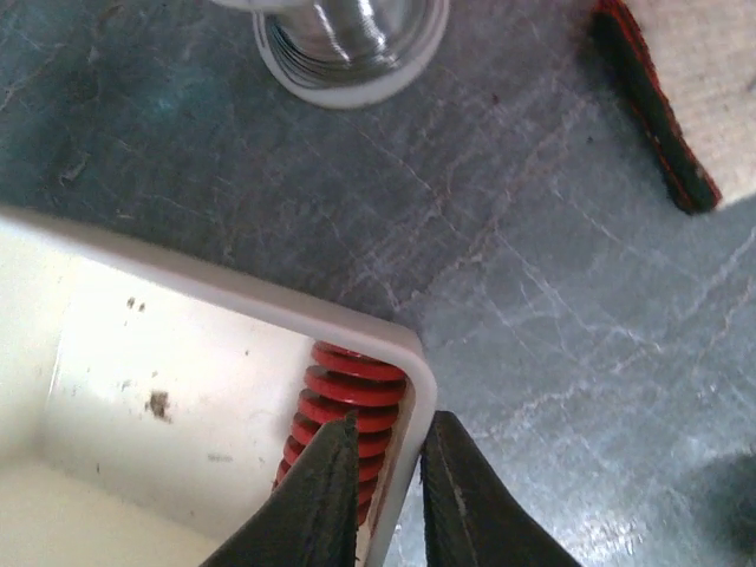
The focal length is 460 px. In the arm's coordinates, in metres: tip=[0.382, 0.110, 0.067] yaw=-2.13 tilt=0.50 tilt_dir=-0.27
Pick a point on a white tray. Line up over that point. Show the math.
White tray: pixel (116, 324)
Where the gripper would land: (392, 413)
Gap right in the image ≈ -0.100 m
Gap up in the image ≈ 0.020 m
Image right, in the arm's axes = (cos(yaw), sin(yaw)) = (cos(-2.13), sin(-2.13)) = (-0.531, -0.848)
Image up, in the arm's axes = (-sin(yaw), cos(yaw)) = (0.848, -0.531)
Move = gap right × image right + gap up × image up = -0.100 × (-0.531, -0.848) + 0.020 × (0.848, -0.531) = (0.070, 0.074) m
New position = tip + move = (0.382, 0.110) + (0.070, 0.074) = (0.452, 0.184) m
Distance to move = √(0.070² + 0.074²) = 0.102 m
Lined up already (within 0.02 m)? 0.102 ≥ 0.02, so no
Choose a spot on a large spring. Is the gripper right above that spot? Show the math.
Large spring: pixel (347, 380)
Where the gripper would land: (392, 413)
Gap right in the image ≈ -0.013 m
Gap up in the image ≈ 0.007 m
Image right, in the arm's axes = (cos(yaw), sin(yaw)) = (cos(-2.13), sin(-2.13)) = (-0.531, -0.848)
Image up, in the arm's axes = (-sin(yaw), cos(yaw)) = (0.848, -0.531)
Move = gap right × image right + gap up × image up = -0.013 × (-0.531, -0.848) + 0.007 × (0.848, -0.531) = (0.013, 0.007) m
New position = tip + move = (0.382, 0.110) + (0.013, 0.007) = (0.395, 0.117) m
Distance to move = √(0.013² + 0.007²) = 0.015 m
Lined up (within 0.02 m)? 0.015 < 0.02, so yes
